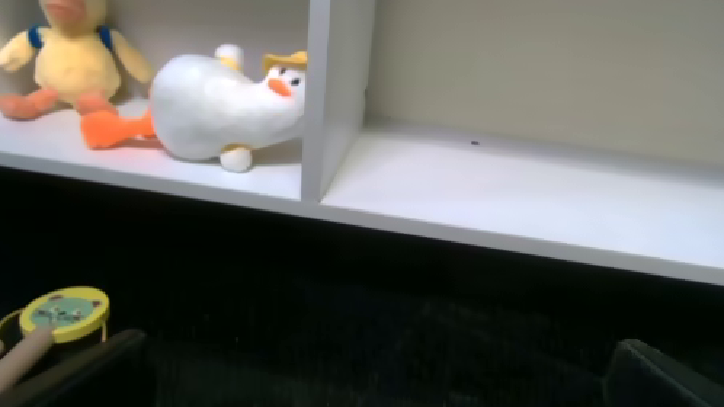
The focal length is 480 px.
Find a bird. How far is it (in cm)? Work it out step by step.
Location: (217, 103)
Endpoints: (188, 159), (199, 55)
Apparent size = √((199 - 188)² + (159 - 55)²) = 105 px
Physical size ≈ 7.6 cm
Distance = focal length × physical size / apparent size = 480 × 7.6 / 105 = 34.7 cm
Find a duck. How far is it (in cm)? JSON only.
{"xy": [64, 48], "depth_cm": 39.8}
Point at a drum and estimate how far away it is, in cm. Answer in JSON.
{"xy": [57, 316], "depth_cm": 30.3}
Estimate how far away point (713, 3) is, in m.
0.384
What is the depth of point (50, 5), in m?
0.385
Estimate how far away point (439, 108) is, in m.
0.457
